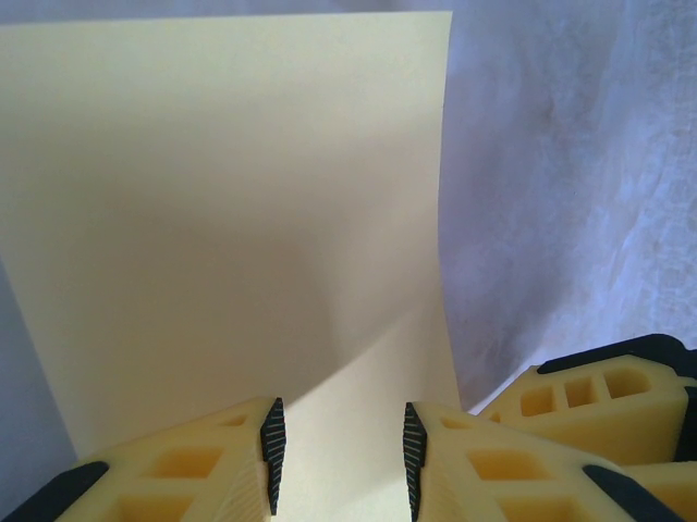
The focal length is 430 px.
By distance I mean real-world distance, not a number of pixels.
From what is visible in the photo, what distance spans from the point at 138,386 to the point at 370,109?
0.080 m

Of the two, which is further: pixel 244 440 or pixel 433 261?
pixel 433 261

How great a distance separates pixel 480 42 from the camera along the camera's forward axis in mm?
128

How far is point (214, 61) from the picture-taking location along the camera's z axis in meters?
0.079

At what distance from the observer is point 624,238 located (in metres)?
0.228

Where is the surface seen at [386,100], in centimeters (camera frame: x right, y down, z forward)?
(1.1, -4.1, 10.7)

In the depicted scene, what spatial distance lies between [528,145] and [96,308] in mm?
145

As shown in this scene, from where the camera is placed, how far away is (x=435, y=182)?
0.124 meters

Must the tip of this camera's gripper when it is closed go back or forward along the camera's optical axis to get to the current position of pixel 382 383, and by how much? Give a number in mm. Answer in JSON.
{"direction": "forward", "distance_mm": 28}

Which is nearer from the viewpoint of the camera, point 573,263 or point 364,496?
point 364,496

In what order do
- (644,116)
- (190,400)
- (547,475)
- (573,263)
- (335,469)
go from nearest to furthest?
1. (547,475)
2. (190,400)
3. (335,469)
4. (573,263)
5. (644,116)

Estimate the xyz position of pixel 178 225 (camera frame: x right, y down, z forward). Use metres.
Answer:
(-0.030, -0.007, 0.079)

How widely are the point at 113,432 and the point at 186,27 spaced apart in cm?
7.4

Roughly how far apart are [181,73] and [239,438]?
0.065 m

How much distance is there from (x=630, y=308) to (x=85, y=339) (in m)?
0.279

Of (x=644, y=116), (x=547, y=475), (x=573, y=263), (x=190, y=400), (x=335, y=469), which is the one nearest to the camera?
(x=547, y=475)

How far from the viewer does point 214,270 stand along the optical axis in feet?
0.279

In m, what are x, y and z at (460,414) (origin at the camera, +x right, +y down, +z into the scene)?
(0.023, 0.029, 0.082)

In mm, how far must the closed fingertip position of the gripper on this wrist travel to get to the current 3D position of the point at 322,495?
34

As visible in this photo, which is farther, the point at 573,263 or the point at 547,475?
the point at 573,263

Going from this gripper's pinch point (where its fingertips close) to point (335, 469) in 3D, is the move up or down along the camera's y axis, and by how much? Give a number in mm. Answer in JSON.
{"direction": "down", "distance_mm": 21}

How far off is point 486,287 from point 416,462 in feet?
0.258

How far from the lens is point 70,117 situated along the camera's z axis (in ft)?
0.218

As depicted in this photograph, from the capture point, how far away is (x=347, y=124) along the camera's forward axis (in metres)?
0.101

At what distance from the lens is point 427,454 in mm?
75

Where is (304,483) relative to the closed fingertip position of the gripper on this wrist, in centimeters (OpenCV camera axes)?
(-1.0, 2.1, 1.4)

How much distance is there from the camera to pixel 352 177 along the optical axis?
10.4 centimetres
